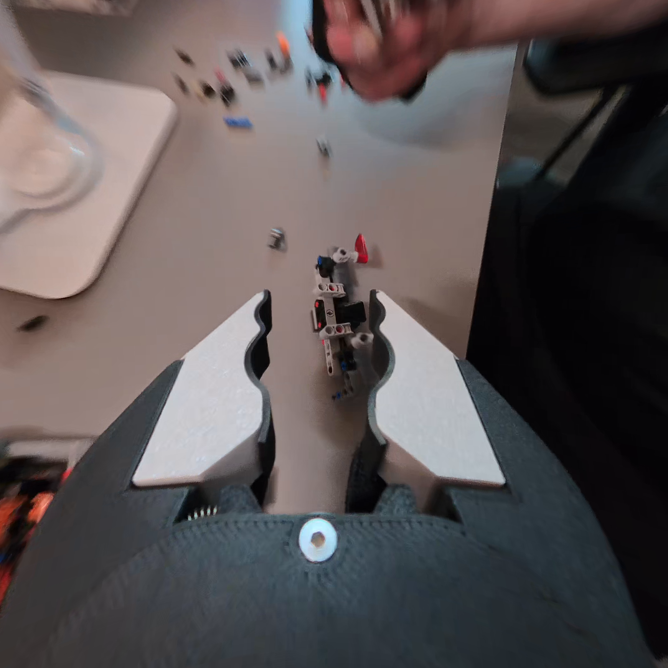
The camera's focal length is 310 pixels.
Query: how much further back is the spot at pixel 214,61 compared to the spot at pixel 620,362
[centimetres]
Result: 6.5 centimeters, approximately.
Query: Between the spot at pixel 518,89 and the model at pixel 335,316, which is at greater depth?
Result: My answer is the spot at pixel 518,89.
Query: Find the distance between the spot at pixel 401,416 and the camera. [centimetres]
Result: I'd estimate 7.6 centimeters.
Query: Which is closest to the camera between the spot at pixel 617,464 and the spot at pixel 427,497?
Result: The spot at pixel 427,497.
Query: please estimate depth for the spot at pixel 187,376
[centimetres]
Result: It's roughly 8.5 centimeters from the lens.
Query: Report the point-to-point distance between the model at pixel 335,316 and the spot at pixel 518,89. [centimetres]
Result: About 164.9 centimeters.
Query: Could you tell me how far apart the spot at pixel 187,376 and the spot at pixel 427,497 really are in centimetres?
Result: Straight line: 6.7 centimeters.
